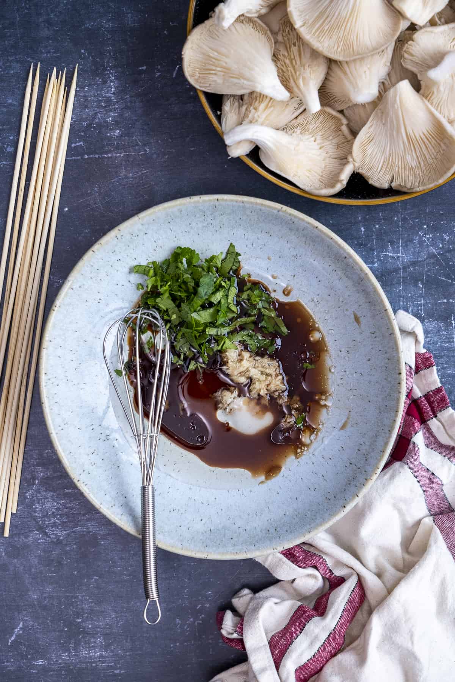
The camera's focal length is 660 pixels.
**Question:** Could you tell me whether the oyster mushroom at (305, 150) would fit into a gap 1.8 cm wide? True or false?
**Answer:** false

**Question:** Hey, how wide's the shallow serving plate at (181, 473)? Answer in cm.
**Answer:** roughly 22 cm

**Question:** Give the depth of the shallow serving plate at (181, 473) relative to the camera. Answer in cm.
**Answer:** roughly 42 cm

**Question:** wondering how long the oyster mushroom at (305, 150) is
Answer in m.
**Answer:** roughly 0.07 m

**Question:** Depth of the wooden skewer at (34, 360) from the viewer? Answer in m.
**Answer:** roughly 0.42 m

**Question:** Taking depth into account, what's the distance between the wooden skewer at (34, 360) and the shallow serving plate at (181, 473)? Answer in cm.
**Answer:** roughly 12 cm

